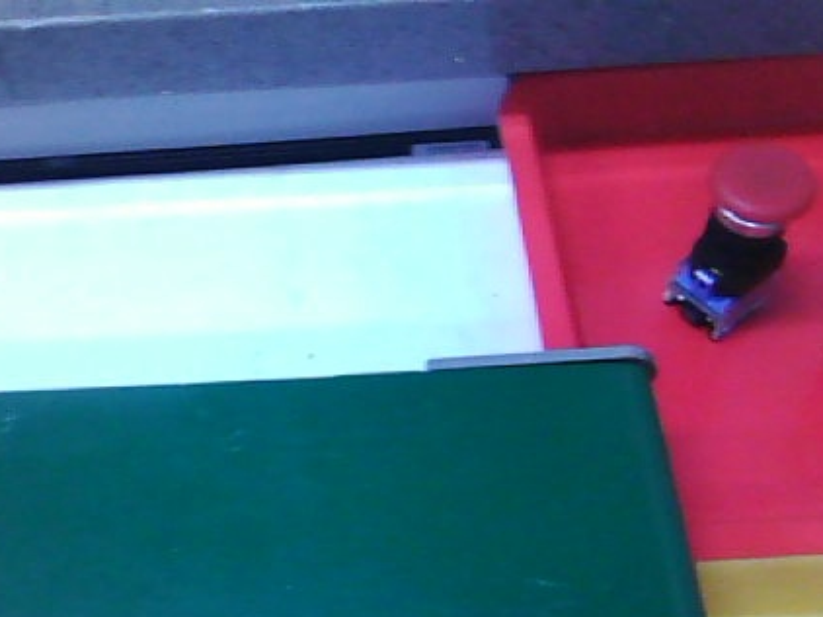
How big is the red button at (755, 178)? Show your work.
Physical span ≈ 3.6 cm
Endpoints: (719, 160), (808, 204)
Span in the image = √((808 - 719)² + (204 - 160)²) = 99 px
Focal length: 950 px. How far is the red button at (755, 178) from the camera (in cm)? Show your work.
Depth = focal length × physical span / span in the image = 950 × 3.6 / 99 = 34.5 cm
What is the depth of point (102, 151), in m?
0.49
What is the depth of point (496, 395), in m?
0.33
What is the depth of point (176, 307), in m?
0.44
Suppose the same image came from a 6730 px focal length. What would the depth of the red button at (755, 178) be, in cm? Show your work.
Depth = focal length × physical span / span in the image = 6730 × 3.6 / 99 = 244.7 cm
